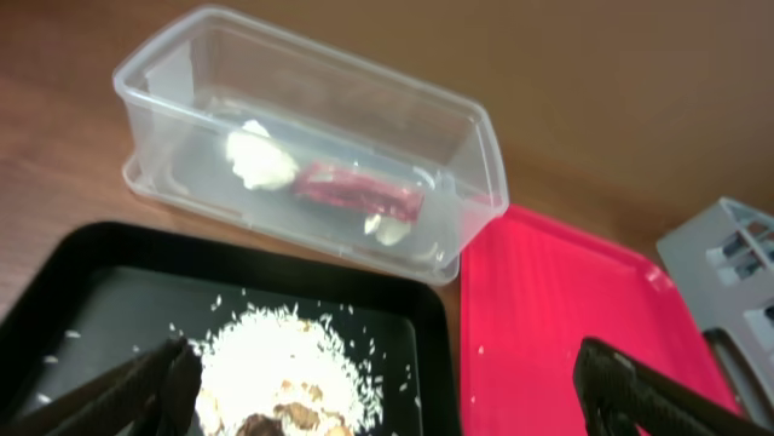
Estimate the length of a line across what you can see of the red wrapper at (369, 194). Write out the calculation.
Real size ~ 10.1 cm
Endpoints: (298, 177), (420, 207)
Apparent size = sqrt((420 - 298)**2 + (207 - 177)**2) = 126 px
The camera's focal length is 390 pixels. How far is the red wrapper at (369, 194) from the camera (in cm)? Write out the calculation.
Depth = focal length * real size / apparent size = 390 * 10.1 / 126 = 31.3 cm
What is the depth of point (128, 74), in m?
0.283
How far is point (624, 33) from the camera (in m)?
0.531
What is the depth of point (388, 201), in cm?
32.4
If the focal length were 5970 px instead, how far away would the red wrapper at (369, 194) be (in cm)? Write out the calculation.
Depth = focal length * real size / apparent size = 5970 * 10.1 / 126 = 478.5 cm
